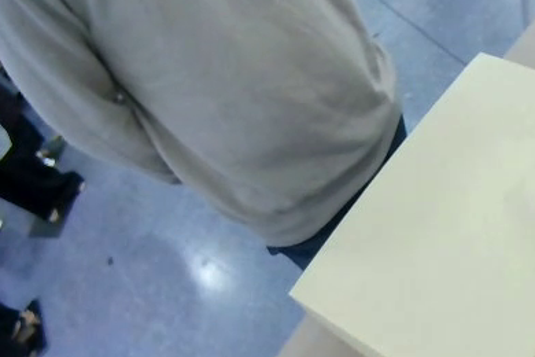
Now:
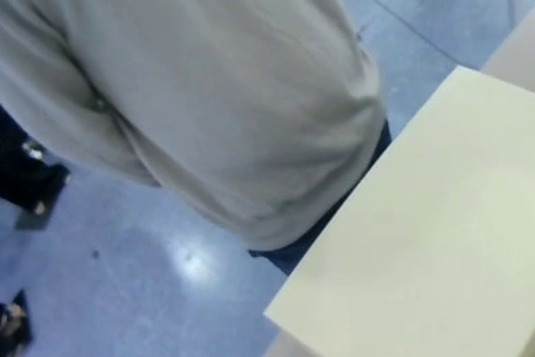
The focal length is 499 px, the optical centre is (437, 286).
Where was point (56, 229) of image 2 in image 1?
[70, 237]
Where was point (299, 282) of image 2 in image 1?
[323, 260]
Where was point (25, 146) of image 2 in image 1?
[39, 154]
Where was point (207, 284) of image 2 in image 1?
[223, 290]
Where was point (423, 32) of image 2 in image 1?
[435, 38]
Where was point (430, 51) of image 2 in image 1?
[443, 56]
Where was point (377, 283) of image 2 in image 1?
[403, 262]
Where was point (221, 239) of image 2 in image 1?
[237, 245]
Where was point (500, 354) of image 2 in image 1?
[528, 331]
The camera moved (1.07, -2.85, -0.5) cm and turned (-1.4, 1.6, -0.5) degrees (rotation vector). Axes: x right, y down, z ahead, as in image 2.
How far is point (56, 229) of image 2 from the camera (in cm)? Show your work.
Match in image 1: (70, 237)
Lens distortion: too large to triangulate
Depth ≈ 204.9 cm
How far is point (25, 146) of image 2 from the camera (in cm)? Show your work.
Match in image 1: (39, 154)
Lens distortion: too large to triangulate
Depth ≈ 207.8 cm
